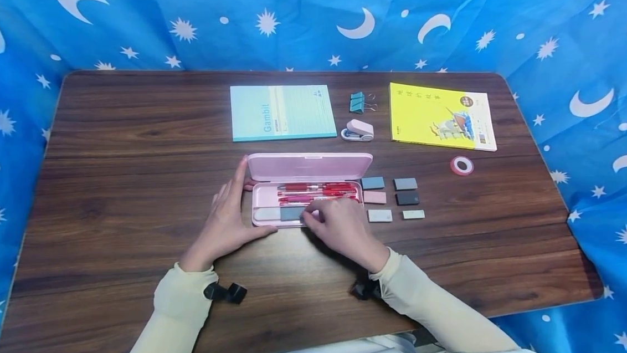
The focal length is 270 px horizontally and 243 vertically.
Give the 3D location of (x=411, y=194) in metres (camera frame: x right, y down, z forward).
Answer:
(0.194, 0.041, 0.518)

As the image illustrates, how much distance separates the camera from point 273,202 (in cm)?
48.2

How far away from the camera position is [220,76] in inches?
23.67

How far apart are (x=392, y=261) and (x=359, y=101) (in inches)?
14.88

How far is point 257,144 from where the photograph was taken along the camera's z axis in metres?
0.54

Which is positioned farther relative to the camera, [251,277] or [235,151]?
[235,151]

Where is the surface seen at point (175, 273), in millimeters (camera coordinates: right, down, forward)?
(-192, 150, 371)

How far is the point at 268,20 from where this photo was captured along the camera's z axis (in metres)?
0.50

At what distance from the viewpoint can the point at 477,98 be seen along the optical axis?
0.63m

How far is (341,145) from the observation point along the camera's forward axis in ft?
1.80

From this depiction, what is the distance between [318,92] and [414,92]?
225 millimetres

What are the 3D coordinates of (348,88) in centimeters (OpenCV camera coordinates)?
(8.0, -22.6, 61.7)

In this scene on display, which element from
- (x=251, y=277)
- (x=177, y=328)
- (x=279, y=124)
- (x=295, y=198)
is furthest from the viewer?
(x=279, y=124)

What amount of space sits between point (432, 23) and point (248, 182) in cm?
49.5

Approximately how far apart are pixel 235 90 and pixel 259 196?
0.871ft

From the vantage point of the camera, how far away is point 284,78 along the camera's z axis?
0.62m

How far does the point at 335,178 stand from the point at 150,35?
44.8 cm

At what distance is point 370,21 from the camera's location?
0.50m

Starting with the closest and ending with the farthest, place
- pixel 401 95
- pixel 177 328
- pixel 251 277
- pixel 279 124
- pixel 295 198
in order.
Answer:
pixel 177 328 → pixel 251 277 → pixel 295 198 → pixel 279 124 → pixel 401 95

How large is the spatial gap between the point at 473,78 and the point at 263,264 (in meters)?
0.71

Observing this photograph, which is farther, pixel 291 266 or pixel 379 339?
pixel 379 339

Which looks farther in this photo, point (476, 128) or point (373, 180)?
point (476, 128)

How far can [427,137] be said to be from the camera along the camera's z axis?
570mm
